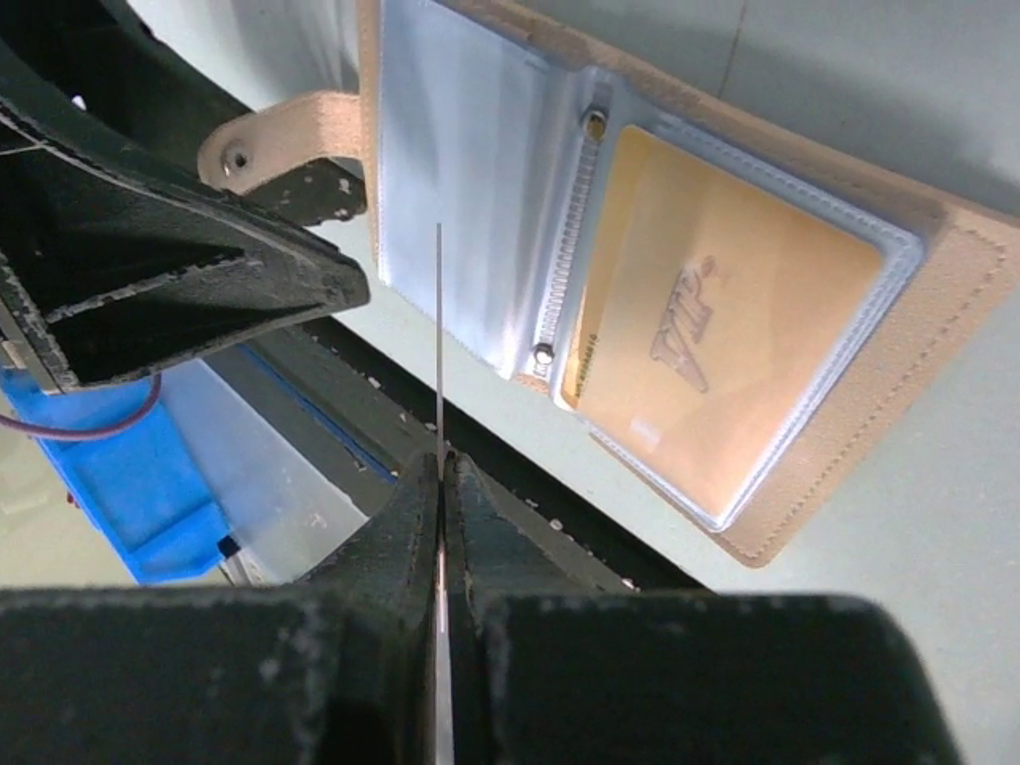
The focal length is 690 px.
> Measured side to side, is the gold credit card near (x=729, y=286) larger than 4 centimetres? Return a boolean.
True
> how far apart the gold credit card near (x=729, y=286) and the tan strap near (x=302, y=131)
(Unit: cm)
Straight line: 13.5 centimetres.
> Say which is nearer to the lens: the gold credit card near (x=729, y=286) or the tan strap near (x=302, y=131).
The gold credit card.
